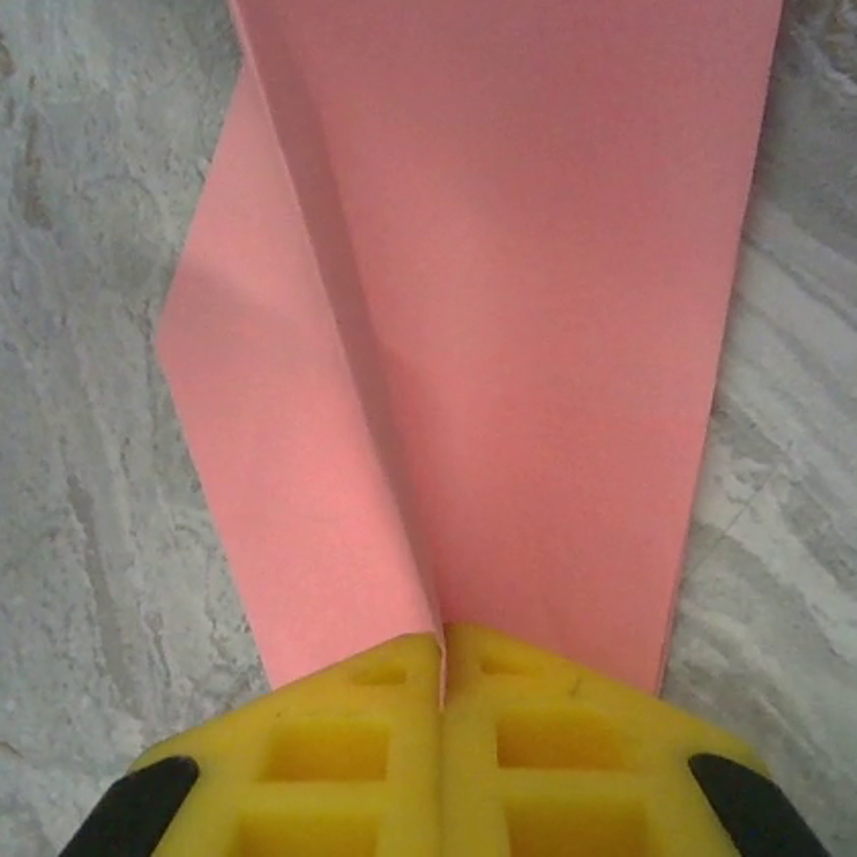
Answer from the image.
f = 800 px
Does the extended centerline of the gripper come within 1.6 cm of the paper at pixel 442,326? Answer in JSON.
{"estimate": false}
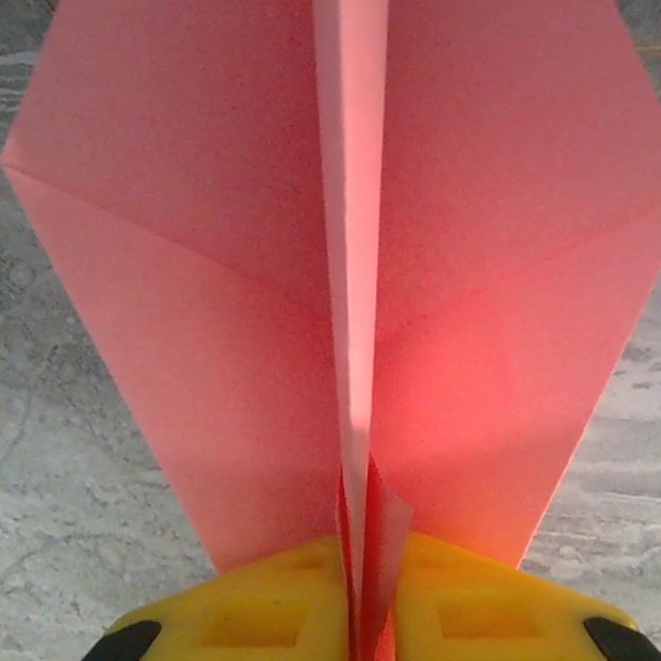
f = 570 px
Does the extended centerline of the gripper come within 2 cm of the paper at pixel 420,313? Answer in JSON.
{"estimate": false}
